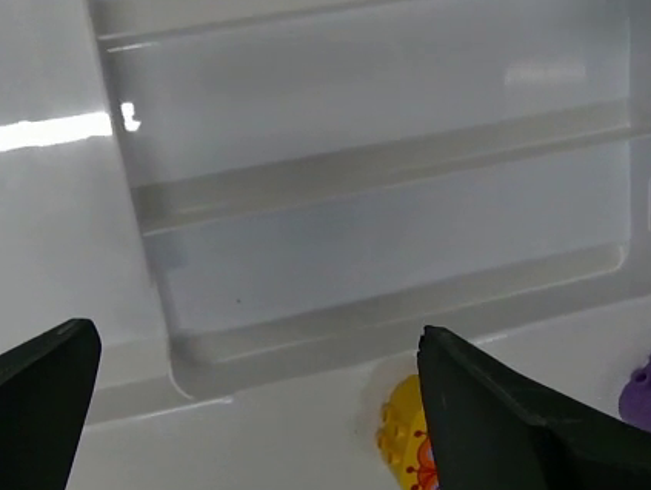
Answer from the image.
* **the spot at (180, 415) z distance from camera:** 31.0 centimeters
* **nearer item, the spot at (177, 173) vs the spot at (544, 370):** the spot at (177, 173)
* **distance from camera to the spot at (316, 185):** 30.0 centimeters
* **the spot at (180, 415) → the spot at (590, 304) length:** 22.0 centimeters
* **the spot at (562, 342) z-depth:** 36.0 centimeters
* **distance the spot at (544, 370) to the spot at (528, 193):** 10.7 centimeters
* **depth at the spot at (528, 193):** 33.1 centimeters
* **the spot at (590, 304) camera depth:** 32.0 centimeters
